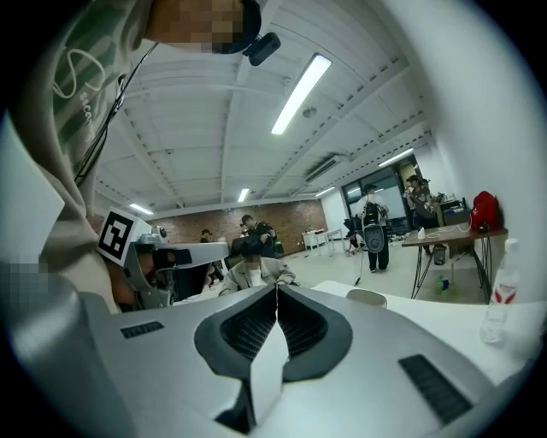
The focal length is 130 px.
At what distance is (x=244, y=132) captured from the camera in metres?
1.984

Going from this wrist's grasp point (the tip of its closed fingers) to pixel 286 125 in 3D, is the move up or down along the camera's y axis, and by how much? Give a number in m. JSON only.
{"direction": "up", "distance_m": 1.405}

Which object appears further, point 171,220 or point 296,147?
point 171,220

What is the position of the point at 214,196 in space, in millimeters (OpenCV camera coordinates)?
(-2243, -919, 4258)

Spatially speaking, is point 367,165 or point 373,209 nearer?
point 373,209

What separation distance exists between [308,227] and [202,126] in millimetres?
5144

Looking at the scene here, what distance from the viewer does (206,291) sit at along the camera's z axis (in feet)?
9.453

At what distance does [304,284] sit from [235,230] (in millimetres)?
3410

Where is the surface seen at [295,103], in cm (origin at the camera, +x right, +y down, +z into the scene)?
(21.4, -140.6, 120.6)

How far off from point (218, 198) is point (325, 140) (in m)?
3.942

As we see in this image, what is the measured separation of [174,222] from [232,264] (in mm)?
4204

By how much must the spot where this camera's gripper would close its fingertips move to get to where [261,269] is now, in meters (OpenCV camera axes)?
(-0.145, 0.396, 1.059)

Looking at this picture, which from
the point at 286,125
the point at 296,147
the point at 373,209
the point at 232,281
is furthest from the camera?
the point at 296,147

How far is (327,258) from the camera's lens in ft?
12.672

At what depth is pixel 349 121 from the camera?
6.555ft

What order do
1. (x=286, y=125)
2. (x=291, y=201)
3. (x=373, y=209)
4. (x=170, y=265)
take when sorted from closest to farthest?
(x=170, y=265) → (x=286, y=125) → (x=373, y=209) → (x=291, y=201)

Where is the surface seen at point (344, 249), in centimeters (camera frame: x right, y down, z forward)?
(225.6, 90.7, 397.0)

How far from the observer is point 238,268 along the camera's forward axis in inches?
45.33

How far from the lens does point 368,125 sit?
6.902 feet

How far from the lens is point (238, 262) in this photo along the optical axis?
1.272 metres

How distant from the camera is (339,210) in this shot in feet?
16.887

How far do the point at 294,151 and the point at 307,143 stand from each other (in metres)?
0.409

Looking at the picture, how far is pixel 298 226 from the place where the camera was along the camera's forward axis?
5.565 m

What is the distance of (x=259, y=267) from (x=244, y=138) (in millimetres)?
2259

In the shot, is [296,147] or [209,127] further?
[296,147]

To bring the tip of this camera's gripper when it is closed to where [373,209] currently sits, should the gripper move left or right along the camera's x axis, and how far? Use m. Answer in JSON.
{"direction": "right", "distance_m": 1.639}

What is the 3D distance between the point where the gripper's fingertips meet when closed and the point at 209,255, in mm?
104
